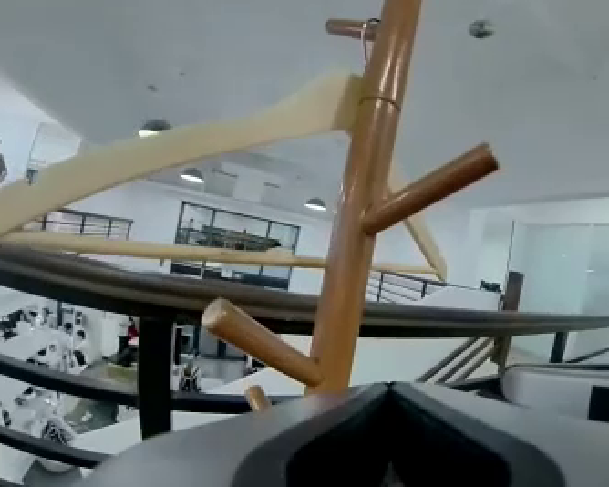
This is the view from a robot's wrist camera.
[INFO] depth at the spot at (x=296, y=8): 7 feet
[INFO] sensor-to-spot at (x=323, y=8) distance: 7 feet
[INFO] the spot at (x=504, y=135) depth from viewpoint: 9 feet
